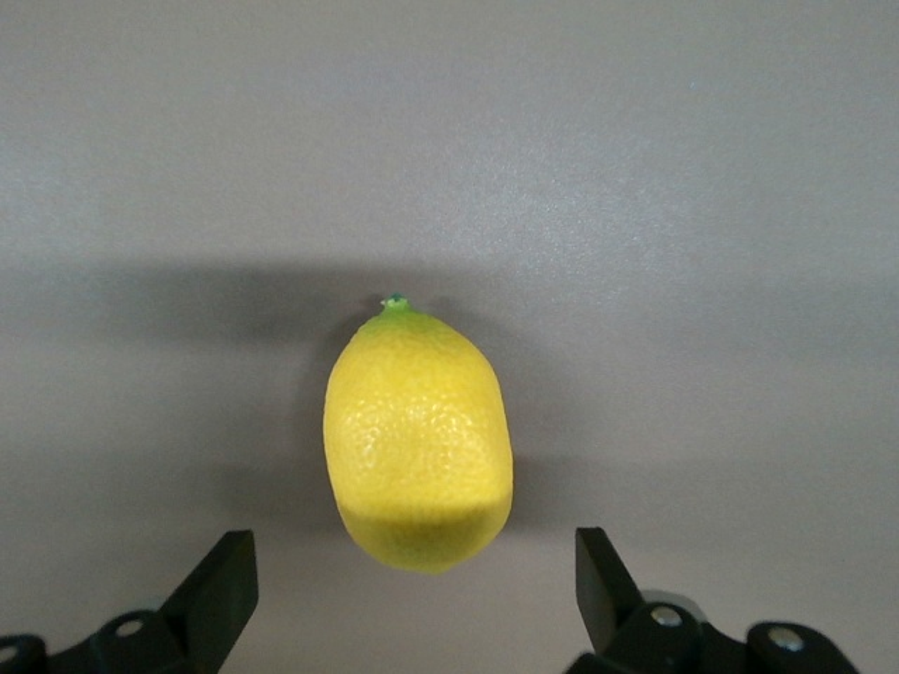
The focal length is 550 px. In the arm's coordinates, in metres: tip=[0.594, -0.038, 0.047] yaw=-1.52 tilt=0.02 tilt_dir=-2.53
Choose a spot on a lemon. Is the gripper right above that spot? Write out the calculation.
Lemon: pixel (417, 434)
Spot straight below the gripper: (417, 537)
Offset right in the picture ≈ 0.001 m
Offset up in the picture ≈ 0.033 m
Picture right, in the arm's axes = (cos(yaw), sin(yaw)) = (cos(-1.52), sin(-1.52)) = (0.051, -0.999)
Picture up, in the arm's axes = (-sin(yaw), cos(yaw)) = (0.999, 0.051)
Move = offset right * picture right + offset up * picture up = 0.001 * (0.051, -0.999) + 0.033 * (0.999, 0.051) = (0.033, 0.001) m
Goal = tip + move = (0.594, -0.038) + (0.033, 0.001) = (0.627, -0.037) m
Length of the move = sqrt(0.033^2 + 0.001^2) = 0.033 m
Lined up (within 0.02 m)? 0.033 >= 0.02, so no
